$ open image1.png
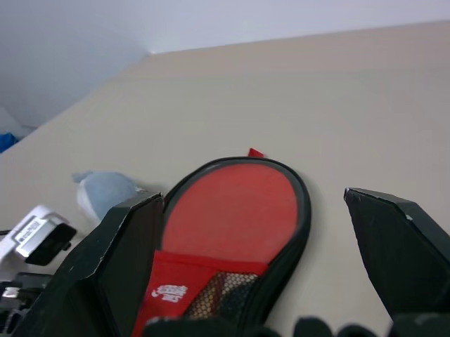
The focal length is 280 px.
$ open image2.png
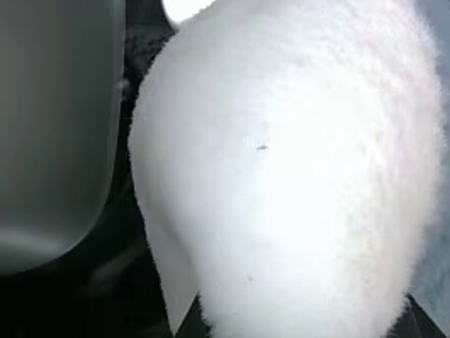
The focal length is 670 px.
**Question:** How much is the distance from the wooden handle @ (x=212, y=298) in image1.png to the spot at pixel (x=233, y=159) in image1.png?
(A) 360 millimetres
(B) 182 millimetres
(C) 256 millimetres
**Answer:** B

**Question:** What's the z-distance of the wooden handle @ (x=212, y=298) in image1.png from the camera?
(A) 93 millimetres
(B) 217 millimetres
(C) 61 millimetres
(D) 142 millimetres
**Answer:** B

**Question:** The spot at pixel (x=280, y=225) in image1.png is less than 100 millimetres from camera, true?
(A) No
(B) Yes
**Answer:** A

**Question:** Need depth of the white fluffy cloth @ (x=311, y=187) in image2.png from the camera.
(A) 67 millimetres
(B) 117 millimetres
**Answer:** A

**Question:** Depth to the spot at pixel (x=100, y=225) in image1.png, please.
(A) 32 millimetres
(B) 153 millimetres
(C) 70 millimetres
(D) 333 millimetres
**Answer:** C

